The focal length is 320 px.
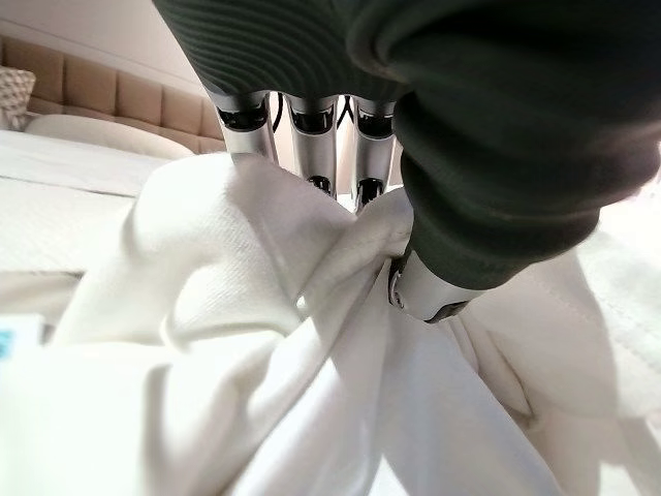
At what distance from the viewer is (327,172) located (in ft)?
0.49

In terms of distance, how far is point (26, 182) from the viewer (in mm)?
455

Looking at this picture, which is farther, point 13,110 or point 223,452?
point 13,110

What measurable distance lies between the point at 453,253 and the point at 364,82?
42mm

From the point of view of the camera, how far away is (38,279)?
10.89 inches

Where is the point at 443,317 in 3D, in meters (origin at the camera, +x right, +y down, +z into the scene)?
(0.028, 0.014, 0.087)

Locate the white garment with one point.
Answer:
(258, 341)

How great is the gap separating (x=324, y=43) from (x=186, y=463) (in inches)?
3.93

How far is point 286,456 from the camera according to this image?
3.19 inches

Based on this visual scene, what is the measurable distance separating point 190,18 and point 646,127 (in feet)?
0.27

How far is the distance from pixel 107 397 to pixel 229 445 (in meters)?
0.04

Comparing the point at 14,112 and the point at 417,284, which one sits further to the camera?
the point at 14,112

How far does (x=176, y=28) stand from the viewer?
6.9cm

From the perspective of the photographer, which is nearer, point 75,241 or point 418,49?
point 418,49

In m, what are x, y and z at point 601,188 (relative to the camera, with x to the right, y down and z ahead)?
(0.040, -0.012, 0.050)

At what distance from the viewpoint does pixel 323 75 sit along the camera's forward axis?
0.07 metres

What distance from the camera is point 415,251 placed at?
7.3cm

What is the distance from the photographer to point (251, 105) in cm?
9.7
